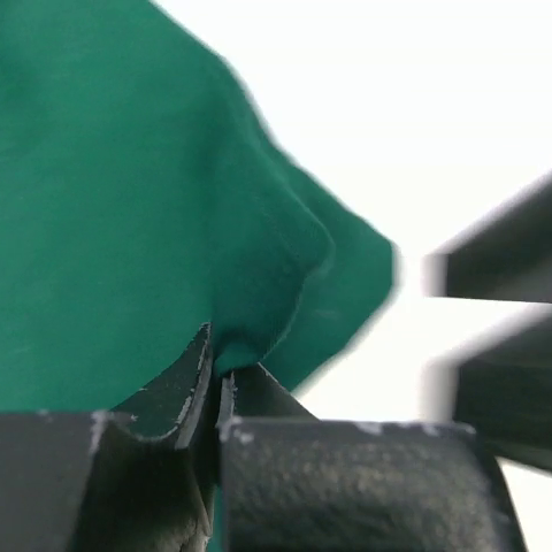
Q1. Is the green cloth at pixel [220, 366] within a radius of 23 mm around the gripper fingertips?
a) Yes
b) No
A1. b

